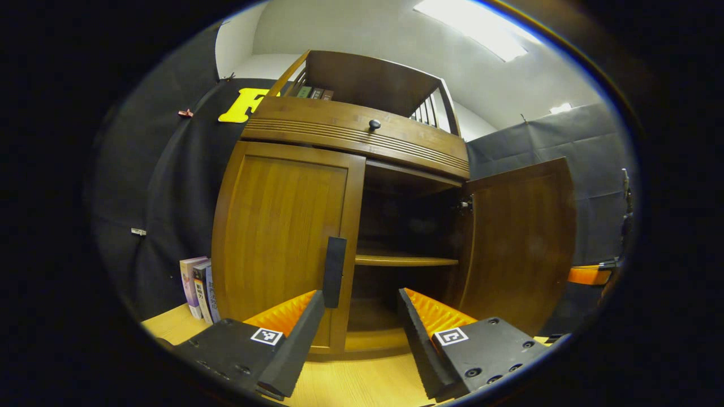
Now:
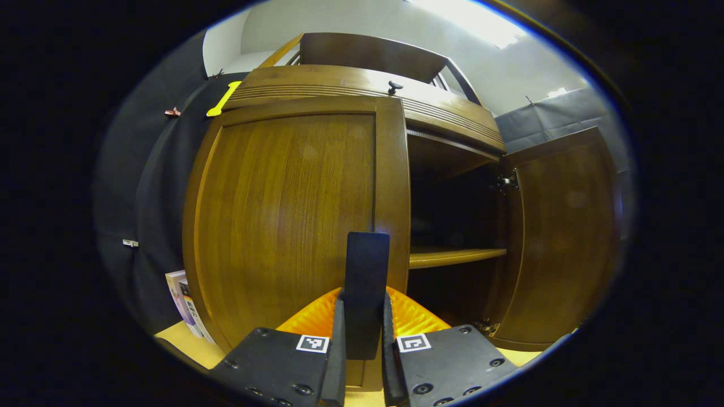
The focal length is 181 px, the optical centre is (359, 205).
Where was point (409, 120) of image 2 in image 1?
[379, 156]
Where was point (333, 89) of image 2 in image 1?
[326, 128]
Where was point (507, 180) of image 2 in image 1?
[464, 203]
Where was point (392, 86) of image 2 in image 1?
[372, 125]
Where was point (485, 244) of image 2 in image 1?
[443, 253]
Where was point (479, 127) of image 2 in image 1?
[445, 157]
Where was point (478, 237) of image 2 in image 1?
[439, 247]
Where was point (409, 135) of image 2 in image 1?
[380, 167]
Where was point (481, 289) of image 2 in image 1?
[438, 291]
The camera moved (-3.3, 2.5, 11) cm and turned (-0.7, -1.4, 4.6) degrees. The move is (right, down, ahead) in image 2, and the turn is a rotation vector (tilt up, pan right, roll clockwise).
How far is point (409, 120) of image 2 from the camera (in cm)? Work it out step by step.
Match in image 1: (379, 156)
Lens distortion: too large to triangulate
Depth ≈ 23.8 cm
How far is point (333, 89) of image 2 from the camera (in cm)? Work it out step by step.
Match in image 1: (326, 128)
Lens distortion: too large to triangulate
Depth ≈ 22.1 cm
